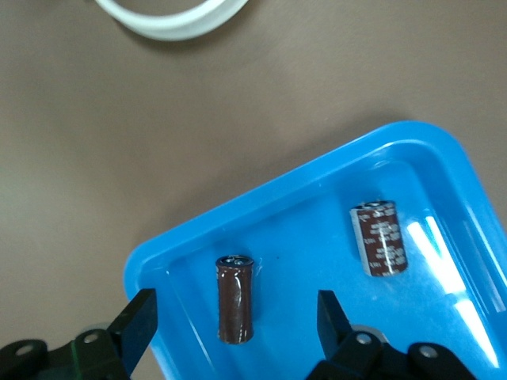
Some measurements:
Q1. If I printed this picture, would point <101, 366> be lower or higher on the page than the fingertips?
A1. lower

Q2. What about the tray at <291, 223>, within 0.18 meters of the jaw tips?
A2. yes

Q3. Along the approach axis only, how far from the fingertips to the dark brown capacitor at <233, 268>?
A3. 58 millimeters

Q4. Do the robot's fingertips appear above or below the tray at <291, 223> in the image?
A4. below

